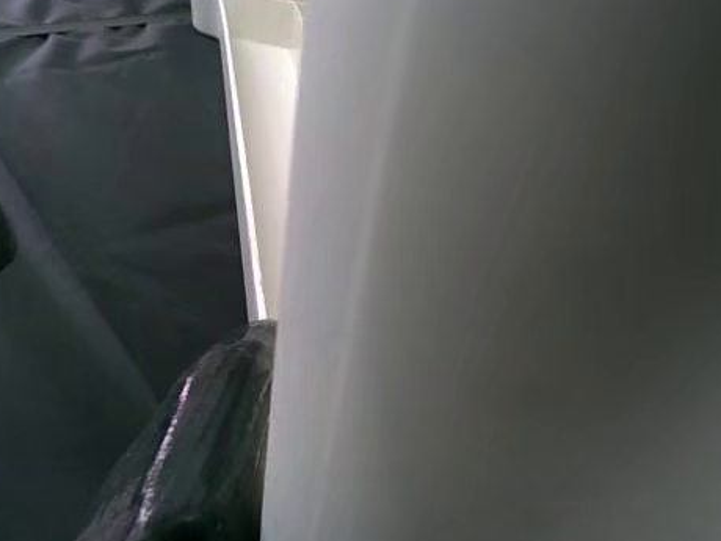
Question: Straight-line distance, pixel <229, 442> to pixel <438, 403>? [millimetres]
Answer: 22

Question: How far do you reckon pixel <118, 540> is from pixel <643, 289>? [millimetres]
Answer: 48

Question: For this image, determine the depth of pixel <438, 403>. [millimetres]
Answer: 52

